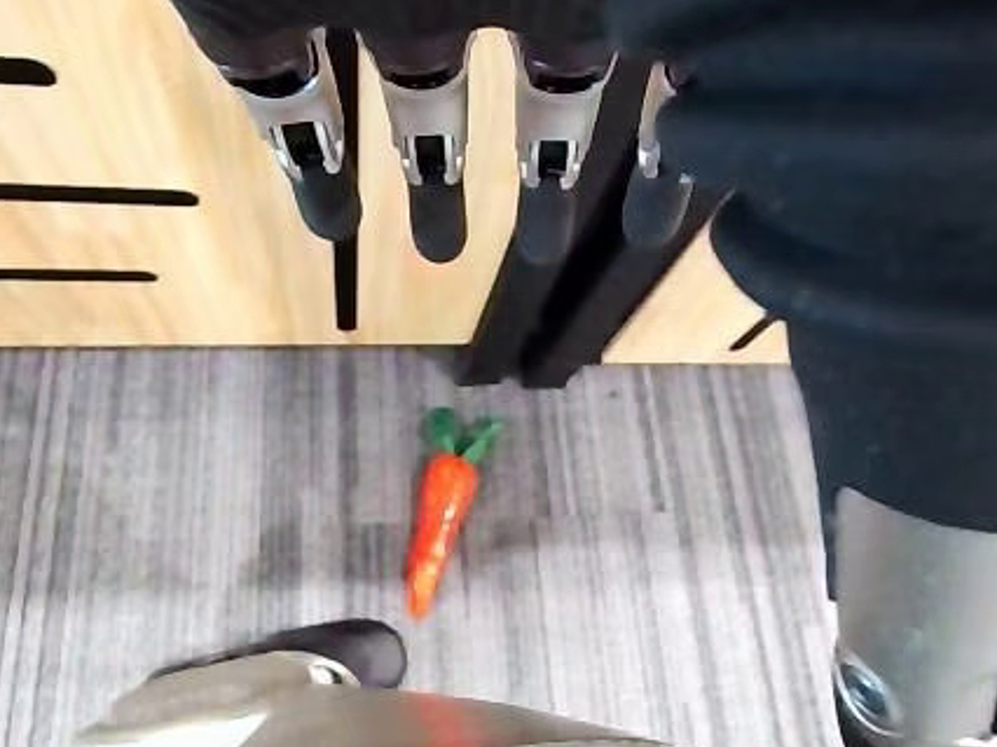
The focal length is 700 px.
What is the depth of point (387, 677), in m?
0.625
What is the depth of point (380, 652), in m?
0.632
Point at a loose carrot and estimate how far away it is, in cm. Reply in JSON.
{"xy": [441, 511], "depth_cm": 68.0}
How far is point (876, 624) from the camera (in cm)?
9.6
